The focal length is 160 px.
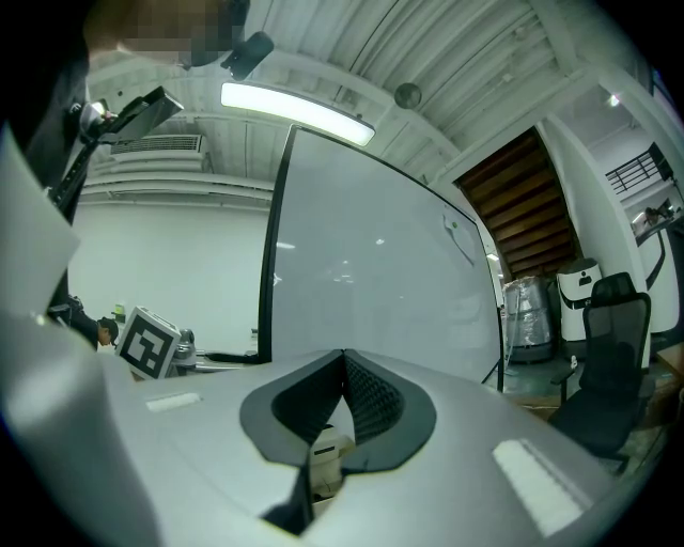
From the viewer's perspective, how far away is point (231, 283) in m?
1.591

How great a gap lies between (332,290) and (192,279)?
6.497 ft

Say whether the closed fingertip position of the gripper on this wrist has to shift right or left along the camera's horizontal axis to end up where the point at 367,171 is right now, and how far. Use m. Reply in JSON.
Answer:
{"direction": "right", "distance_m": 0.086}

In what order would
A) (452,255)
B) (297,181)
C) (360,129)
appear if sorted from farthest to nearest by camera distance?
(360,129) → (452,255) → (297,181)

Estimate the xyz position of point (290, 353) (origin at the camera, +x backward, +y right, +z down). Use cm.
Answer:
(-24.9, -9.0, 14.0)

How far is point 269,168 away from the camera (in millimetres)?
1647

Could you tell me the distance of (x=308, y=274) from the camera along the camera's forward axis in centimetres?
30.5

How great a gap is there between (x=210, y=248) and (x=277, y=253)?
194.9cm

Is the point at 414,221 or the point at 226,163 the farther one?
the point at 226,163

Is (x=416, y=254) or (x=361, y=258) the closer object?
(x=361, y=258)

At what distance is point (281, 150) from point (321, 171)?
5.244 ft

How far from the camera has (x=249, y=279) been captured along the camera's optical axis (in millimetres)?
1693

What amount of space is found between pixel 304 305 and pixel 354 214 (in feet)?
0.861

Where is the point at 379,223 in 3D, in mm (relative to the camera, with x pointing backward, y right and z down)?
(-446, 105, -134)

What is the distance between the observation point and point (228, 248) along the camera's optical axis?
5.467ft

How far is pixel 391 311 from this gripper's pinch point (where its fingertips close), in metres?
0.289

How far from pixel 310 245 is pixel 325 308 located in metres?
0.130

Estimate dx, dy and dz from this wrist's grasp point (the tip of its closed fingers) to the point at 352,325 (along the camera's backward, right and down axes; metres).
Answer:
(-0.196, 0.024, 0.053)

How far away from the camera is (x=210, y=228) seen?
1.613m

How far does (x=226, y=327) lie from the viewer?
4.726 ft

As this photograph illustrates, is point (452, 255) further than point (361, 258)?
Yes

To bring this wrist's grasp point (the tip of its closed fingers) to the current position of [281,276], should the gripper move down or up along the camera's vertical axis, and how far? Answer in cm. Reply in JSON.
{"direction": "up", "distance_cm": 4.3}

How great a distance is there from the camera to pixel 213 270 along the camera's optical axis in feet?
5.037

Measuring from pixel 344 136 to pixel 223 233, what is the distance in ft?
5.575

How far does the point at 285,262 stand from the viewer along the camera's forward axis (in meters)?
0.287

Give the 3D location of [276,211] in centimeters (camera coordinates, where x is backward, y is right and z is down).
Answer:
(-30.0, -13.5, -12.0)

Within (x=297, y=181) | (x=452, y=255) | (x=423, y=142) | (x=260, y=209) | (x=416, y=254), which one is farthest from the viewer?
(x=260, y=209)
